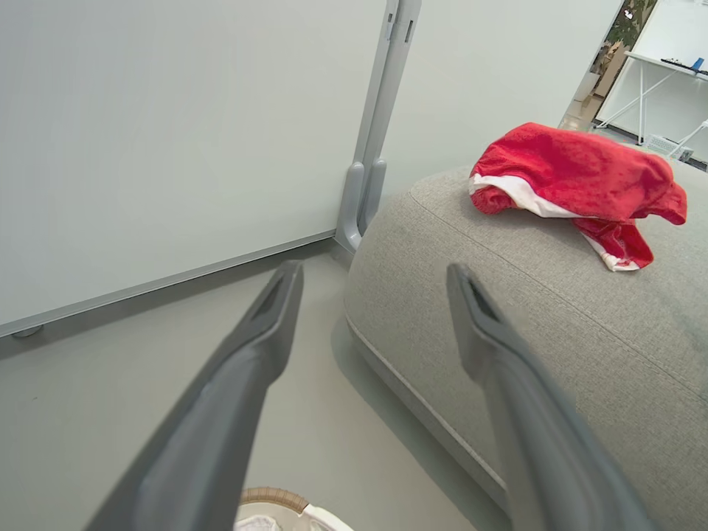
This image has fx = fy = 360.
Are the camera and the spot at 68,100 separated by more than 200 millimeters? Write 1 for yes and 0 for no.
1

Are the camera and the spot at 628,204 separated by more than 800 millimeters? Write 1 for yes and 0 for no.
0

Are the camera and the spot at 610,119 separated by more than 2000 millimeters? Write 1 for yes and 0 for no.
1

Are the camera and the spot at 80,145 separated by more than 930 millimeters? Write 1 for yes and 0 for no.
0

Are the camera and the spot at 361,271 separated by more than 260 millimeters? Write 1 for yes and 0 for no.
1

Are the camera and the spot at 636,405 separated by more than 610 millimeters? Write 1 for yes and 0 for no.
0

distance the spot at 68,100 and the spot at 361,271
382 millimeters.

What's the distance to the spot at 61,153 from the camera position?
394 millimeters.

